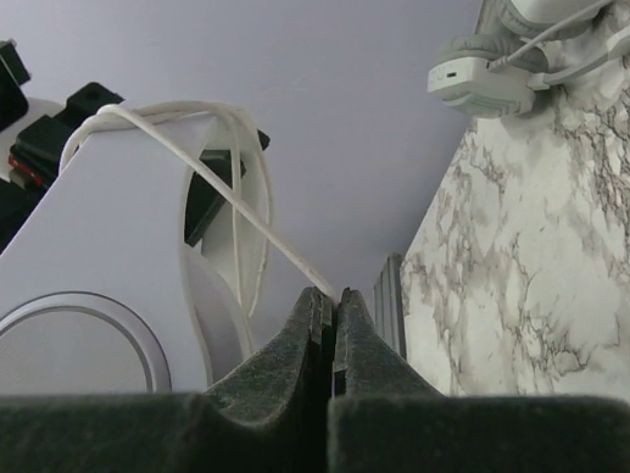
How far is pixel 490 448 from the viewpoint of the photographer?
0.031 metres

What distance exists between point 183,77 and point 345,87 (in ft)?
0.676

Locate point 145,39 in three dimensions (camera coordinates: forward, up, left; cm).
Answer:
(66.2, 24.2, 20.6)

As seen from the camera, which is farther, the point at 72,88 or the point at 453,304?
the point at 72,88

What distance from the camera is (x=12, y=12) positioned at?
25.97 inches

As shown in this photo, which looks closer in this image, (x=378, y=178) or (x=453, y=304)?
(x=453, y=304)

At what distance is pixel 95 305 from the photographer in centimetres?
14.4

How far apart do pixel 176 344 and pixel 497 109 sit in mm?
361

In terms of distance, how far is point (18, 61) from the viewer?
0.994ft

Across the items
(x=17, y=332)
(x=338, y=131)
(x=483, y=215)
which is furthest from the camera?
(x=338, y=131)

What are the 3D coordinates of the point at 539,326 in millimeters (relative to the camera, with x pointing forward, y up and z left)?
(340, -59, -149)

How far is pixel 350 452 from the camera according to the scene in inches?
1.24

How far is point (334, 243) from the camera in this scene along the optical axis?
0.792 m

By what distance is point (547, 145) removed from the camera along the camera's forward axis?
40.1cm

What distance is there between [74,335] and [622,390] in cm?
24.4

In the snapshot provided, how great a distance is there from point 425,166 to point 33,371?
2.059 ft

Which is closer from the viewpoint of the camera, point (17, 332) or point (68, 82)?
point (17, 332)

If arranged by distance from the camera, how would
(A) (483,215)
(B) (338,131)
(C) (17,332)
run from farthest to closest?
(B) (338,131) > (A) (483,215) > (C) (17,332)

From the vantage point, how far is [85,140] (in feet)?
0.560

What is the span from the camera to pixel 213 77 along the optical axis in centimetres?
67.9

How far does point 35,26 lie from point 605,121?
0.651 m

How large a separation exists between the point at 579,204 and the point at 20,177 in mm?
327

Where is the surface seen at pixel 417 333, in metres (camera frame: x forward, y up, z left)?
(0.578, -0.107, -0.114)
